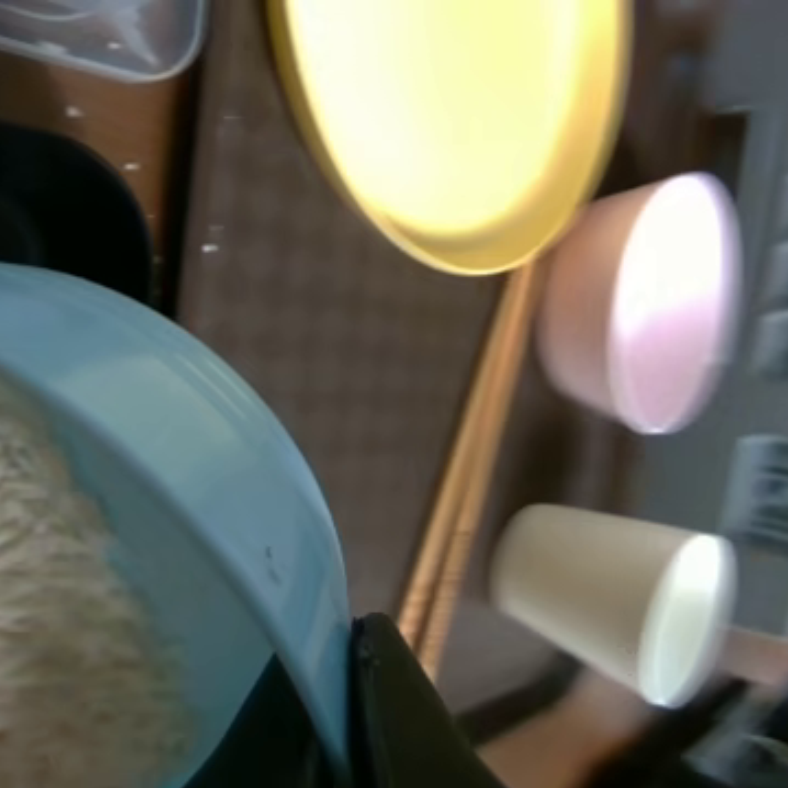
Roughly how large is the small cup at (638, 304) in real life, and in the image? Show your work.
True size ≈ 10.3 cm
Edge pixels: (621, 420), (657, 183)
Size in pixels = √((657 - 621)² + (420 - 183)²) = 240 px
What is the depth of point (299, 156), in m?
0.232
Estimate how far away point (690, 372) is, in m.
0.363
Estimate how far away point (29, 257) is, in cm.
18.1
